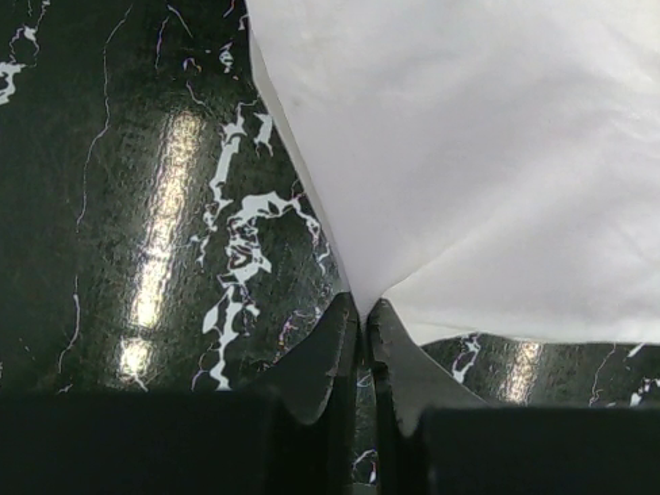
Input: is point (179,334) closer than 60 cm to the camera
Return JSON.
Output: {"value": true}
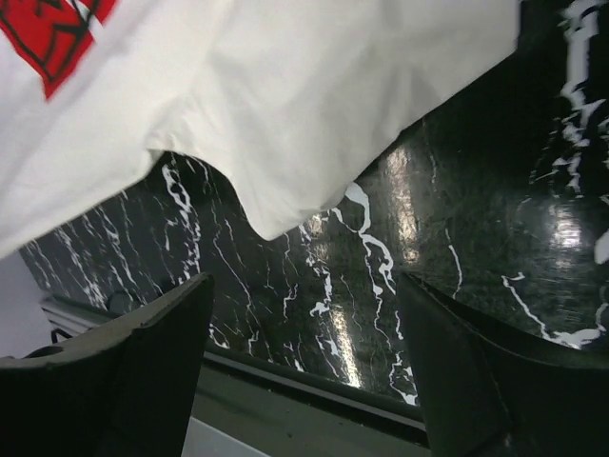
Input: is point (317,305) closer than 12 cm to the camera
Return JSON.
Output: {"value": false}
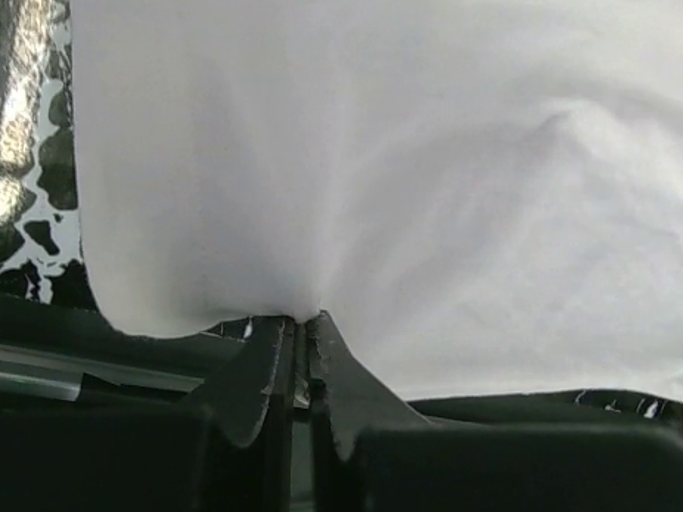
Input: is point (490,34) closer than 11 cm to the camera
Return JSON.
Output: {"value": false}
